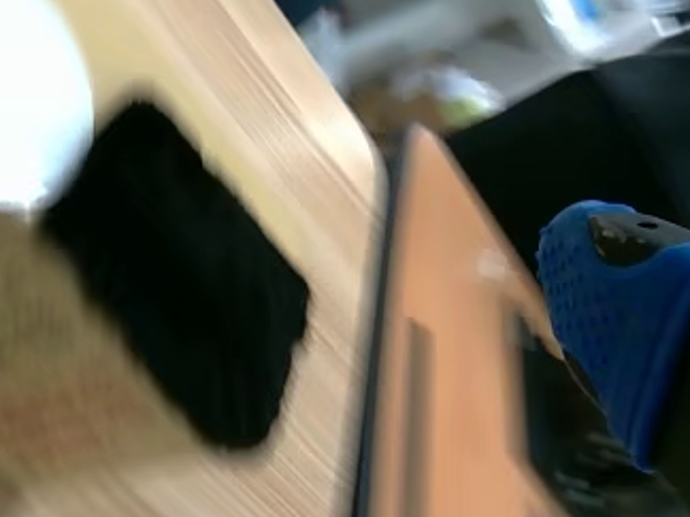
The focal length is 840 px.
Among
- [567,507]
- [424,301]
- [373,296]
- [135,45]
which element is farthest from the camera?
[567,507]

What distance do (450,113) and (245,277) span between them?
1971 millimetres

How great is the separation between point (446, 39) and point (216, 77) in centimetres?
207.6

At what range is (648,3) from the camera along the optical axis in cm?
242.5

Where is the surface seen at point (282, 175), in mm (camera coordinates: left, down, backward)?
(42, -55, -544)

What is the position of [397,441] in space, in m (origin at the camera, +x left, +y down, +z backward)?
(-0.034, 0.121, -0.569)

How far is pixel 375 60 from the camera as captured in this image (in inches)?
99.31

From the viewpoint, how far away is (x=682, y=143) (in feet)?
2.96

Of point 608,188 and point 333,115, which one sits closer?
point 333,115

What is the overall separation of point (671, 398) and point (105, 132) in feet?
0.58

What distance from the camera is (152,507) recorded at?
35.2cm

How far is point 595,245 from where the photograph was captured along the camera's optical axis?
10.2 cm

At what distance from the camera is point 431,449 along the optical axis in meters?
0.61

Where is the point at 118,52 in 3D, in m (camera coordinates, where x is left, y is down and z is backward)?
(0.070, -0.064, -0.248)

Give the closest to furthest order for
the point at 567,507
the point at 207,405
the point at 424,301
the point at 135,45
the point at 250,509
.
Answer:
the point at 207,405 → the point at 135,45 → the point at 250,509 → the point at 424,301 → the point at 567,507

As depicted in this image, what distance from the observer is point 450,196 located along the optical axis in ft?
2.73

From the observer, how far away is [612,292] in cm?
9.9

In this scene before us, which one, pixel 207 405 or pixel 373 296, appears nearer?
pixel 207 405

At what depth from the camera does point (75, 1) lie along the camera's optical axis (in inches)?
9.37

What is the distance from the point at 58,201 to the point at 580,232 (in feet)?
0.48

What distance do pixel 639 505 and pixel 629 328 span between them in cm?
85.9

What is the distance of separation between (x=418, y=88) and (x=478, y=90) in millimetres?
156

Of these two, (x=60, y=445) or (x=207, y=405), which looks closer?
(x=207, y=405)
